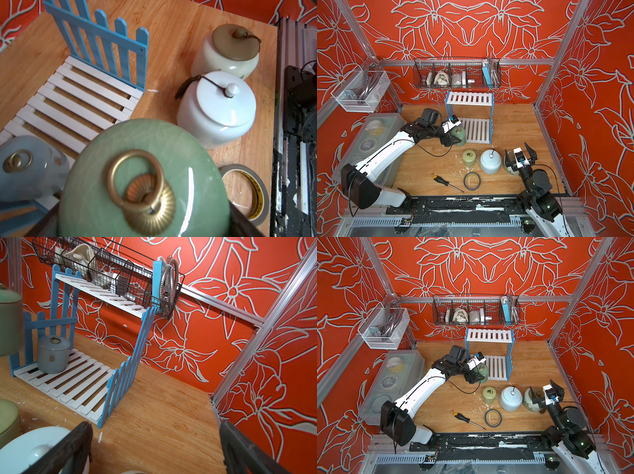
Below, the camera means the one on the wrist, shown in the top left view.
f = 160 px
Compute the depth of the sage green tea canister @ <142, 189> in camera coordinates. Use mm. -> 66 mm.
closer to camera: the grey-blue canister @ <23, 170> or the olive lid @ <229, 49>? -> The grey-blue canister.
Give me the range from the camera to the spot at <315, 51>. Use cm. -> 52.1 cm.
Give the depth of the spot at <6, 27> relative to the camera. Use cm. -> 38.4 cm.
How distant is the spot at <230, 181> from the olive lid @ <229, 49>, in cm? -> 24.8 cm.
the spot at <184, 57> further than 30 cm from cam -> Yes.
